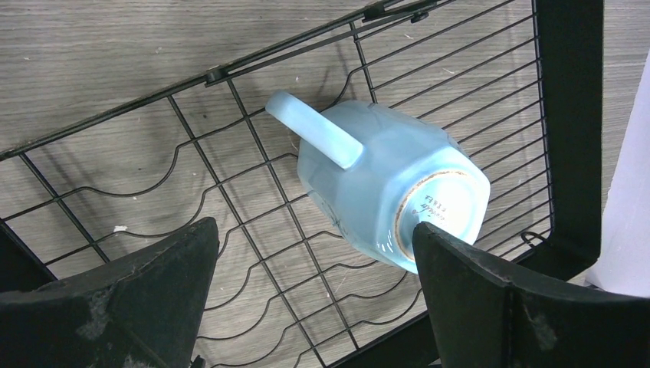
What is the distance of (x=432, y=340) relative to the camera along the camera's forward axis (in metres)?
0.30

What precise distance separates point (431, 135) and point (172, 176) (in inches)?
7.12

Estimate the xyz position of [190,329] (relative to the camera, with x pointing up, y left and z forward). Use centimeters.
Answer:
(-5.1, 4.7, 11.8)

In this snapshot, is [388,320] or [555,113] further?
[388,320]

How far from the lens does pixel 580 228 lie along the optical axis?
321 millimetres

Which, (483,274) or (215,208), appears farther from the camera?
(215,208)

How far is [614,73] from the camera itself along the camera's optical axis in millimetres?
335

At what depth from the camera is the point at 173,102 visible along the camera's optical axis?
22.4cm

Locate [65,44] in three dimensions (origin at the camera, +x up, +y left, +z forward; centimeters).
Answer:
(8.7, 15.4, 19.8)

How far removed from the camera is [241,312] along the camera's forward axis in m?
0.29

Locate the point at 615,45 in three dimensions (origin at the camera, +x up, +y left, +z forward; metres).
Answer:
(0.140, -0.290, 0.323)

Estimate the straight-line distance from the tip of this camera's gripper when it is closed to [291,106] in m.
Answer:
0.06

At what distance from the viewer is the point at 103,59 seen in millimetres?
206

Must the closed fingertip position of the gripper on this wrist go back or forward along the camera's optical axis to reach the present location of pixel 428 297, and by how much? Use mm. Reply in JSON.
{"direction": "back", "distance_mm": 21}

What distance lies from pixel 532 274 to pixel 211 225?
116 millimetres

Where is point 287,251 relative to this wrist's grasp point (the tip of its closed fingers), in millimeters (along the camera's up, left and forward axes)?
(-37, 26, 138)

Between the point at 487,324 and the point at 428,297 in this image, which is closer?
the point at 487,324

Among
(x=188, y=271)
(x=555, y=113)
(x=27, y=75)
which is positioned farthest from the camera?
(x=555, y=113)

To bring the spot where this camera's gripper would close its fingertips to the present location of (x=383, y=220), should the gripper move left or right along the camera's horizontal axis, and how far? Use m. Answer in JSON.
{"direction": "right", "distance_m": 0.031}

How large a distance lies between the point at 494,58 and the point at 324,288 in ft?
0.83

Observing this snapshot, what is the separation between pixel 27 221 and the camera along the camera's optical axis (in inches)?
8.70

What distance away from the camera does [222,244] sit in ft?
0.88

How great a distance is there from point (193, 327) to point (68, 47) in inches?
7.47

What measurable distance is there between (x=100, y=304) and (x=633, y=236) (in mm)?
555

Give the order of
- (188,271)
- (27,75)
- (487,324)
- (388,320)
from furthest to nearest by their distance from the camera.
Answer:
1. (388,320)
2. (27,75)
3. (188,271)
4. (487,324)

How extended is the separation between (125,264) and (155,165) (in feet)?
0.52

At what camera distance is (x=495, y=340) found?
0.08 metres
